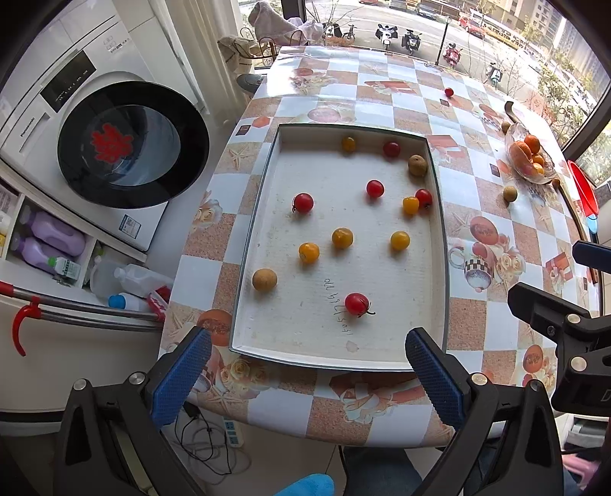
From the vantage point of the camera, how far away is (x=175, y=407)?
0.216ft

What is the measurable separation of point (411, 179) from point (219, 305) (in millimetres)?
292

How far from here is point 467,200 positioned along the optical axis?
27.1 centimetres

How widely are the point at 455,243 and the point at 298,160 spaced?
23.6cm

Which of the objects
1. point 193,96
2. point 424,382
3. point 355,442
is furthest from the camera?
point 193,96

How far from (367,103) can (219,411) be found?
50.8 centimetres

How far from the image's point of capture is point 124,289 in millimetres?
664

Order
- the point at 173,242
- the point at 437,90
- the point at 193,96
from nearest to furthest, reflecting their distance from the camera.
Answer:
the point at 437,90
the point at 173,242
the point at 193,96

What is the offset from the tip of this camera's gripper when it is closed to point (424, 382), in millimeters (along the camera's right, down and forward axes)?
(52, 19, -46)

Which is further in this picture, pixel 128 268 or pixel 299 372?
pixel 128 268

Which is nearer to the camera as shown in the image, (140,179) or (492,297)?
(492,297)

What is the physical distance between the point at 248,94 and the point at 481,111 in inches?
40.23

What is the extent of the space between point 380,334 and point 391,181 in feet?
0.625

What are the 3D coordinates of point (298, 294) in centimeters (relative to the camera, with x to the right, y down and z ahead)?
(-1.0, 3.5, 24.8)

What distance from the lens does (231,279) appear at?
0.863 ft

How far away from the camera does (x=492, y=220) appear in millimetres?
260

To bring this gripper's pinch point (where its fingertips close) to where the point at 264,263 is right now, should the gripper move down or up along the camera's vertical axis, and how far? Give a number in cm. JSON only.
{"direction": "up", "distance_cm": 3.2}

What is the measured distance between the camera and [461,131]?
0.310 m

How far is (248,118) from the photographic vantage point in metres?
0.345

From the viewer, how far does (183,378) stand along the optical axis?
77mm

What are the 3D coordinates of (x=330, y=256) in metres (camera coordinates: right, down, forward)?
(0.025, -0.004, 0.258)

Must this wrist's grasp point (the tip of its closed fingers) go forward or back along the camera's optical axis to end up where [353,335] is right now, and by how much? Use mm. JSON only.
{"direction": "forward", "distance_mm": 101}

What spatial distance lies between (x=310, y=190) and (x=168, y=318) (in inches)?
9.55

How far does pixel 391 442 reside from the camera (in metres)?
0.191

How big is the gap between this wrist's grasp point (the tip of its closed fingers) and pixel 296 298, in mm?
117

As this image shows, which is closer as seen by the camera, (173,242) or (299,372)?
(299,372)

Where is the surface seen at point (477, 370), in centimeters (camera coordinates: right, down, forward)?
(20.4, 13.2, 20.6)
